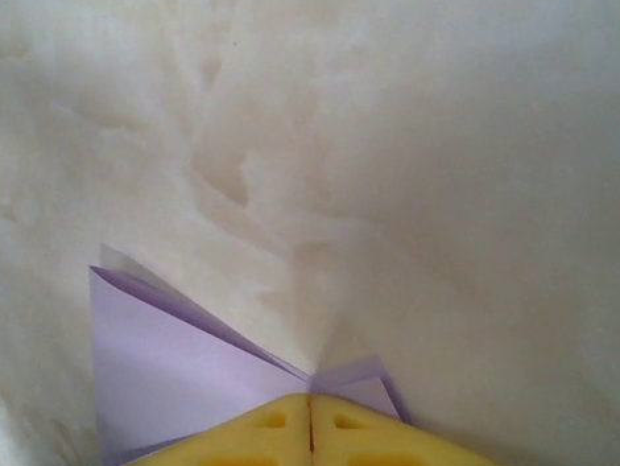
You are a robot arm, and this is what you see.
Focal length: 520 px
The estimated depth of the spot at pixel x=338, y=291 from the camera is 8 cm.
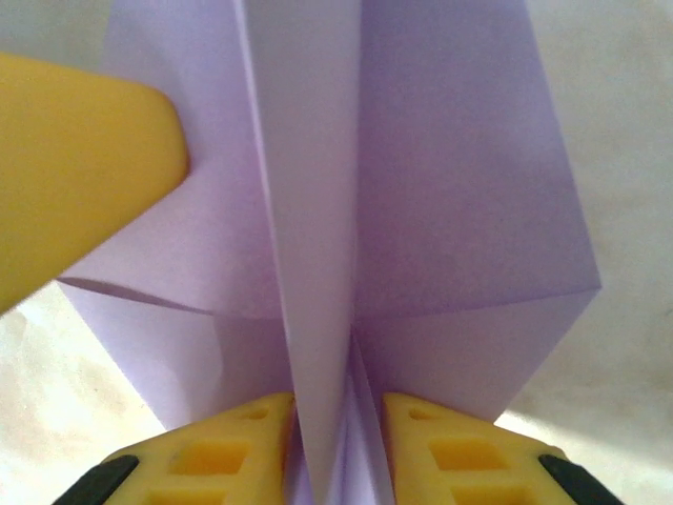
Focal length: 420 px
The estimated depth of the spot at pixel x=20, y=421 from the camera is 16 cm.
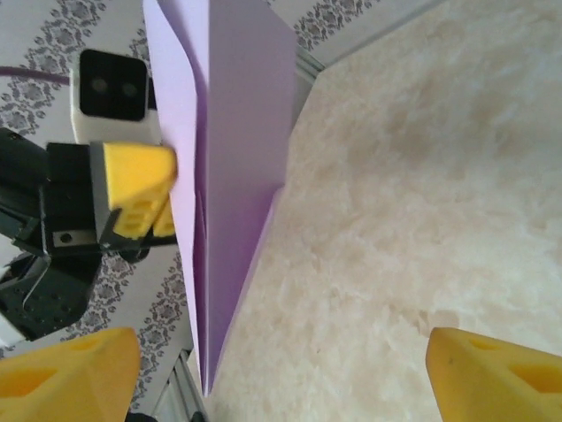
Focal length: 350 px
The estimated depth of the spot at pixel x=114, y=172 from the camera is 17 cm.
